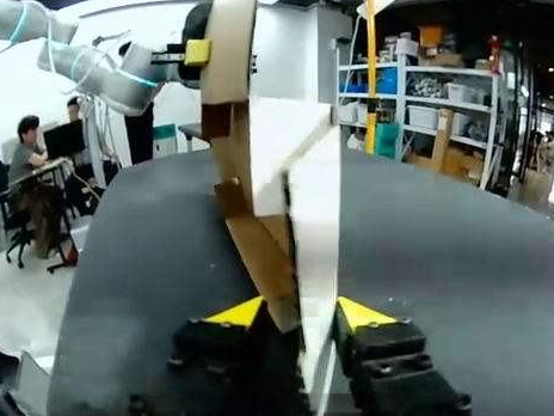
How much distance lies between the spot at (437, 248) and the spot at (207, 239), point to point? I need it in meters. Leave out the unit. 0.259
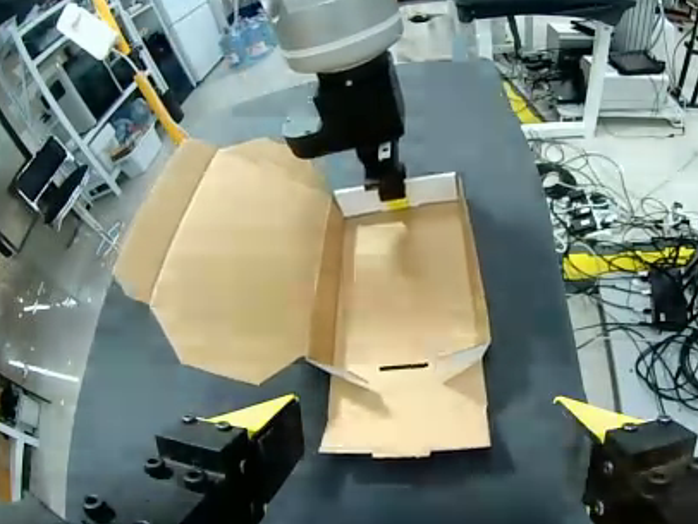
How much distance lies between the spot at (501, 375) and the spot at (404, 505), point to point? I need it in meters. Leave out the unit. 0.138
